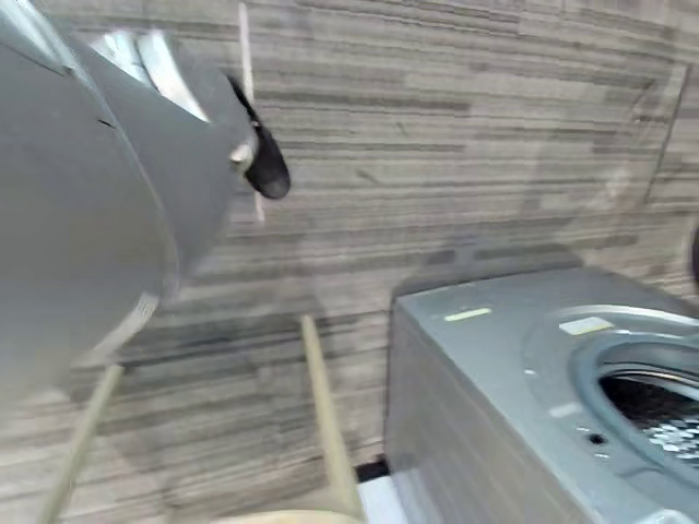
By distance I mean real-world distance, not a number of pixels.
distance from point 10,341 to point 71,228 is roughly 3 cm
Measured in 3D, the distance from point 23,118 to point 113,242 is 4 cm.
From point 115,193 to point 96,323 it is 4 cm.
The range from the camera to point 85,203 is 8 cm.
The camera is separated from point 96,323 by 10 cm.
